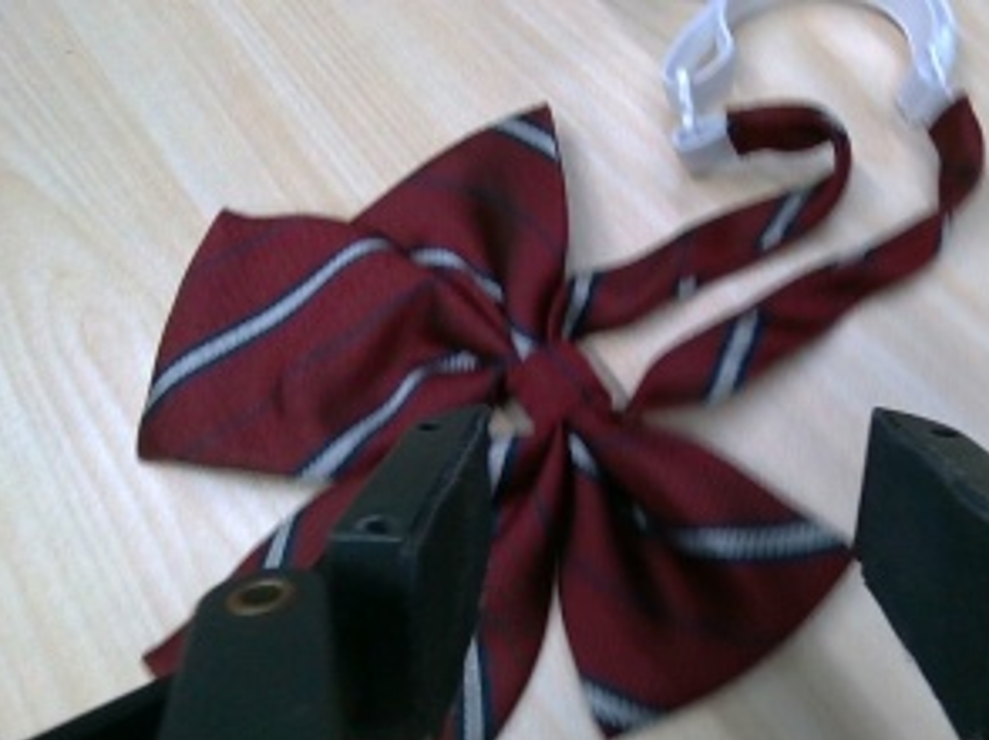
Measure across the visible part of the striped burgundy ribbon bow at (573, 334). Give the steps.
True span ≈ 12.7 cm
Edge pixels: (503, 123), (695, 698)
Span in pixels = √((695 − 503)² + (698 − 123)²) = 606 px
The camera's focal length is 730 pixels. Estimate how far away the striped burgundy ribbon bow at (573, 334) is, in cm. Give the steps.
Distance from the camera = focal length × true span ÷ span in pixels = 730 × 12.7 ÷ 606 = 15.3 cm
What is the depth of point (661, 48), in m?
0.179
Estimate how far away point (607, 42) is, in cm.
18.1
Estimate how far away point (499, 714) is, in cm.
13.8
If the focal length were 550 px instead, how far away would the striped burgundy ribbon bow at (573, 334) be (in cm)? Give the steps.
Distance from the camera = focal length × true span ÷ span in pixels = 550 × 12.7 ÷ 606 = 11.5 cm
